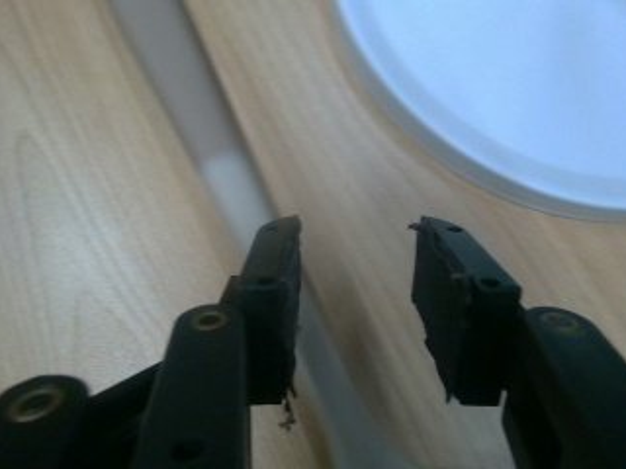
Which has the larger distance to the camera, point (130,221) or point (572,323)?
point (130,221)
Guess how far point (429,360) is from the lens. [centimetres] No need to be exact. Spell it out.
fourteen centimetres
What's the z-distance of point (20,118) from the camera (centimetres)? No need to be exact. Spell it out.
fifteen centimetres
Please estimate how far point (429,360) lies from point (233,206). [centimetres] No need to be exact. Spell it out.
eight centimetres
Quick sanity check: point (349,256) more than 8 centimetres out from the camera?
yes
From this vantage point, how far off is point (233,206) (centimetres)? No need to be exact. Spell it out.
fourteen centimetres
